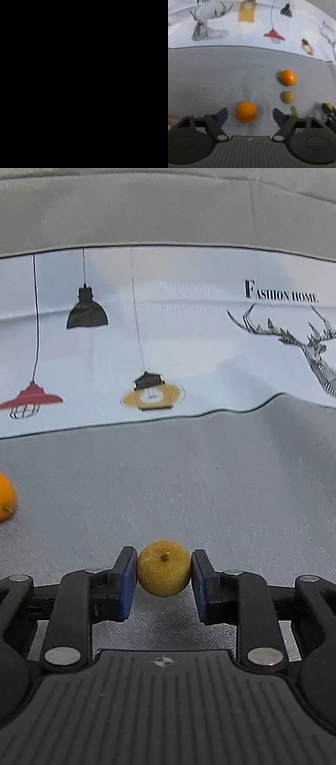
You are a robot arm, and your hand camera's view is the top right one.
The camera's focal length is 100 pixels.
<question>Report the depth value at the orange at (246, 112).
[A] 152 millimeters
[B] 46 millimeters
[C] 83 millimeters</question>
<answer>A</answer>
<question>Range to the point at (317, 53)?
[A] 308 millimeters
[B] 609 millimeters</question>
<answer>A</answer>
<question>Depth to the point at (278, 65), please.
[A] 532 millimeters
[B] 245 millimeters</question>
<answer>B</answer>
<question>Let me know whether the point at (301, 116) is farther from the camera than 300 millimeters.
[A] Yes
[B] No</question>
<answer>B</answer>
